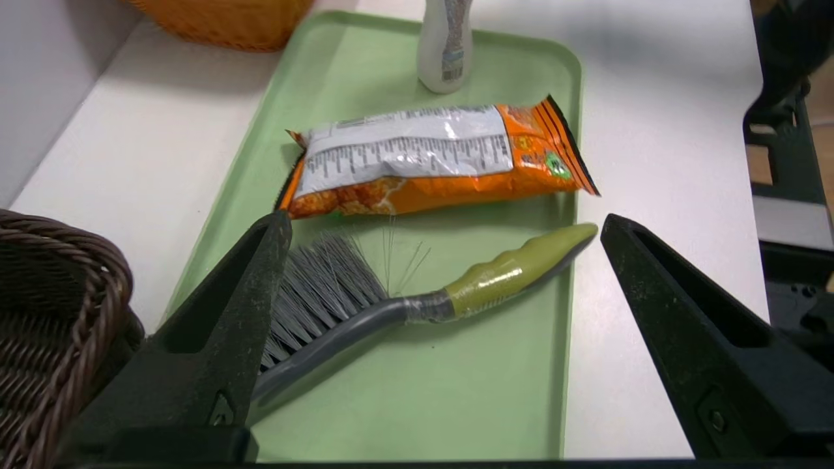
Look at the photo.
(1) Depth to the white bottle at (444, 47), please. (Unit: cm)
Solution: 32.6cm
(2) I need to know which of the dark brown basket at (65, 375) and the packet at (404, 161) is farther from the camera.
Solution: the packet
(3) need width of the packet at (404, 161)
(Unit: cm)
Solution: 7.0cm
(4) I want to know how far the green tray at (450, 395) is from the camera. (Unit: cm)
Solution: 26.8cm
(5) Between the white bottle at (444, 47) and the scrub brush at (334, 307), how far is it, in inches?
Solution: 8.5in
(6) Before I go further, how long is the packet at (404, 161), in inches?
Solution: 8.2in
